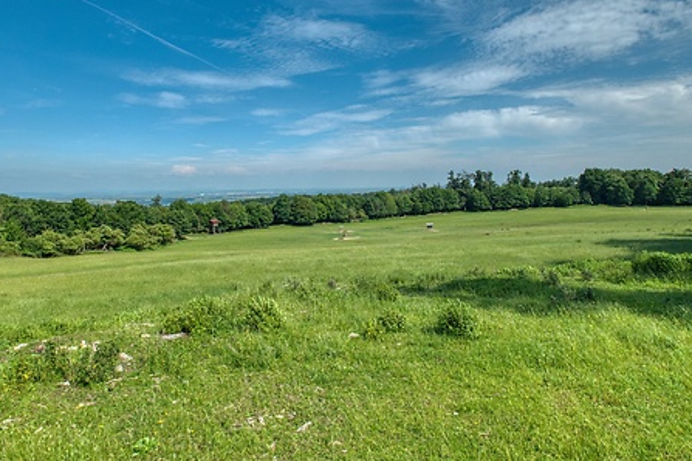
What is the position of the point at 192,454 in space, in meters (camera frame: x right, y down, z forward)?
(-2.35, 3.41, 6.37)

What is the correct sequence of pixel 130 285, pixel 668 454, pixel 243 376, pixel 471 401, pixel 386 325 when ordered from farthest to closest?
pixel 130 285 > pixel 386 325 > pixel 243 376 > pixel 471 401 > pixel 668 454

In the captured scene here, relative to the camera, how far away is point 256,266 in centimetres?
3600

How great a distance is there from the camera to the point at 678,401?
7557 mm

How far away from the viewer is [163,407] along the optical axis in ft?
25.5

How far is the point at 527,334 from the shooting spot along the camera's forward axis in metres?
10.9

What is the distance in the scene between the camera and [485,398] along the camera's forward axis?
25.6 feet

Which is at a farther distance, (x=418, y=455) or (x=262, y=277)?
(x=262, y=277)

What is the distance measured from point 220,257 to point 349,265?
19.4 meters

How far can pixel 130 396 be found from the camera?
27.1 ft

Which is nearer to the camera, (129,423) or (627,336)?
(129,423)

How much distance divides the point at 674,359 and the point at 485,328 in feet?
12.9

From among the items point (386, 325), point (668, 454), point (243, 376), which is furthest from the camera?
point (386, 325)

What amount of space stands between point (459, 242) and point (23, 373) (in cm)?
4891

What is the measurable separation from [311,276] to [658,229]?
48.4 metres

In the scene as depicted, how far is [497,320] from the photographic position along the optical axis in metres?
12.3

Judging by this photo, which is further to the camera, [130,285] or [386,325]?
[130,285]

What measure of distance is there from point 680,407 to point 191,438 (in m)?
8.15

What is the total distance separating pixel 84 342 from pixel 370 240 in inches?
2270

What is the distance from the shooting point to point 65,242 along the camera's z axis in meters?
65.6

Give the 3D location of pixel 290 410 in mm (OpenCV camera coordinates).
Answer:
(-1036, 3279, 7650)

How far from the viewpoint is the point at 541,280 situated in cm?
1982

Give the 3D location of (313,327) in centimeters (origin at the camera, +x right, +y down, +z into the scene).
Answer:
(-101, 289, 1247)
